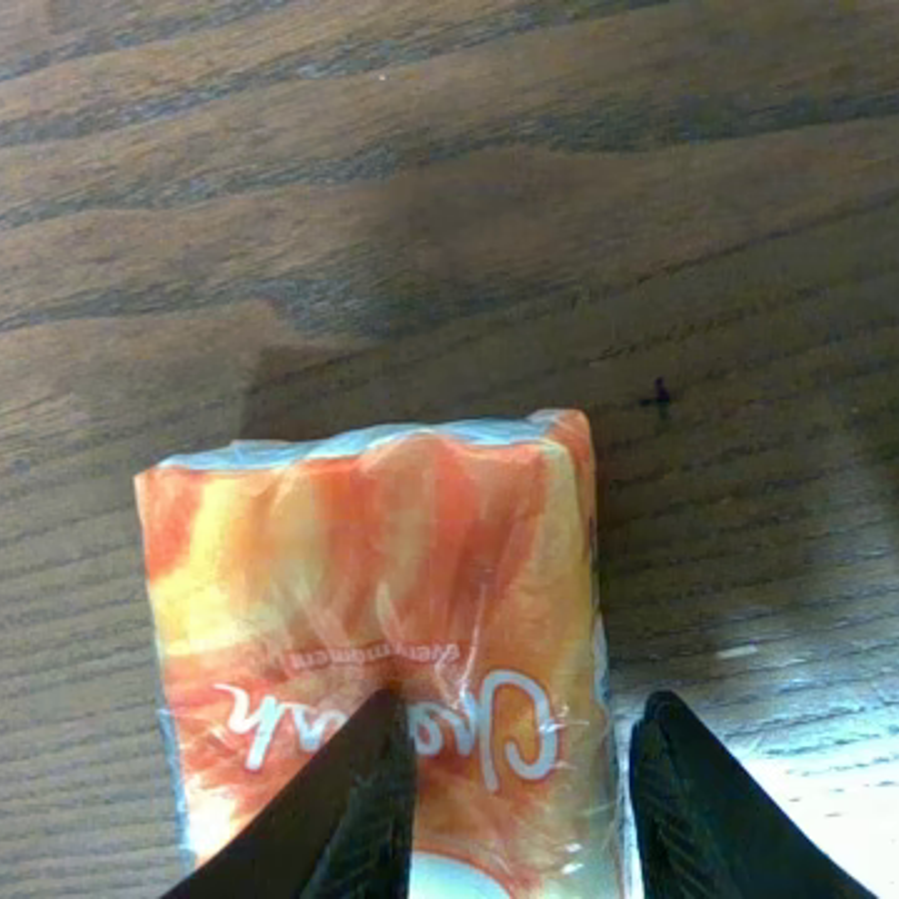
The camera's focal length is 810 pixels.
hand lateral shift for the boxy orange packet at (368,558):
Left by 15 mm
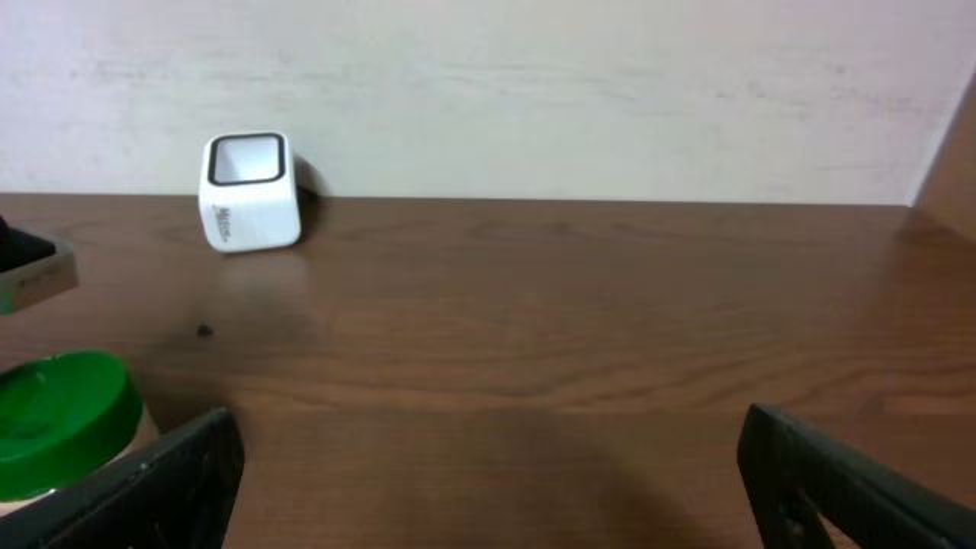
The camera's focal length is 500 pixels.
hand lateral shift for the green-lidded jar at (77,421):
Left by 166 mm
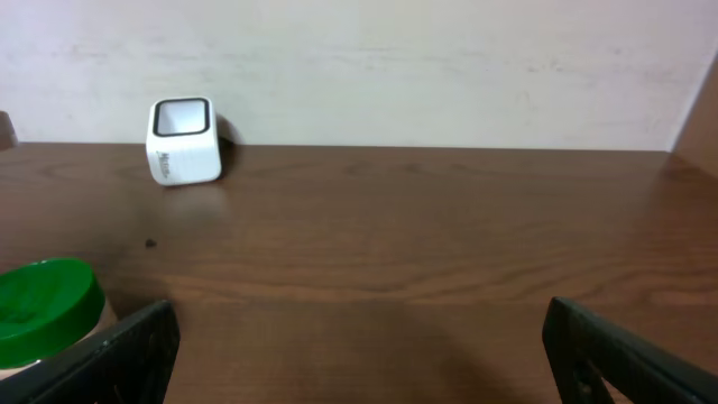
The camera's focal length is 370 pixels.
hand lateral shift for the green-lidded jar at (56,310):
Left by 166 mm
